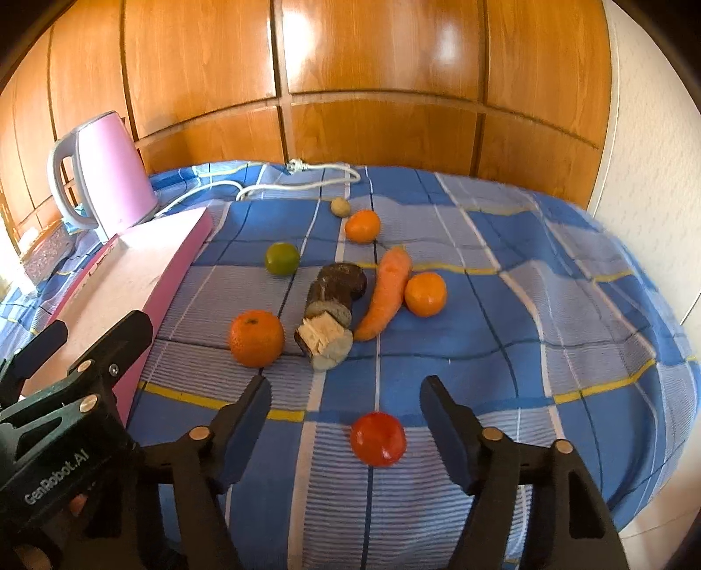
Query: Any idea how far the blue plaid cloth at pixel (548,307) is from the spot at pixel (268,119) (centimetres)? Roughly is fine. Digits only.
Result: 55
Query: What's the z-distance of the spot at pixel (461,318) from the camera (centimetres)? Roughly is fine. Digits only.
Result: 21
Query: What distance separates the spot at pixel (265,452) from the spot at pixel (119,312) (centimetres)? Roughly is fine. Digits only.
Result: 23
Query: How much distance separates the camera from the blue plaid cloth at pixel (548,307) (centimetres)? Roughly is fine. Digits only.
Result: 20
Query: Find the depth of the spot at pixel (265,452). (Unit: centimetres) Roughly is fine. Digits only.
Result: 13
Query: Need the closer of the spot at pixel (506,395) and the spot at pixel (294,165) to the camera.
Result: spot at pixel (506,395)
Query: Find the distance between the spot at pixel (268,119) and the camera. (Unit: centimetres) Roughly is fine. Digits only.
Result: 42
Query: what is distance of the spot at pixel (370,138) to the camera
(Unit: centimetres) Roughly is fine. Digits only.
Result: 45
